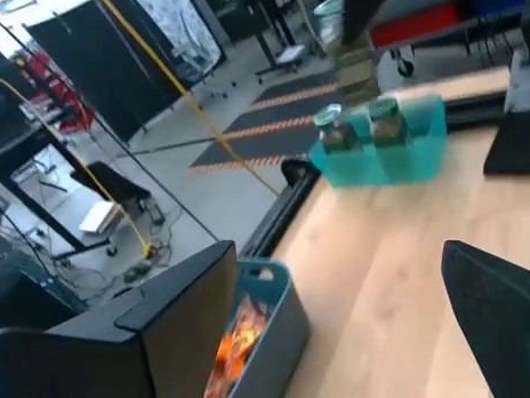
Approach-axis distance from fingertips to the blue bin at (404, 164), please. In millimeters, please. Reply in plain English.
The forward offset of the blue bin at (404, 164) from the gripper's fingertips along the gripper's pointing direction is 383 mm.
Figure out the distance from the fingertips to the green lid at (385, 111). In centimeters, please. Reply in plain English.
The distance from the fingertips to the green lid at (385, 111) is 41 cm.
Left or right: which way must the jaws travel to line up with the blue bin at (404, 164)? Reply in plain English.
Relative to the gripper, the blue bin at (404, 164) is on the right.
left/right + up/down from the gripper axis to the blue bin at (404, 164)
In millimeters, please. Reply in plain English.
Aligning the claw with the blue bin at (404, 164) in gripper coordinates takes 118 mm right and 74 mm down.
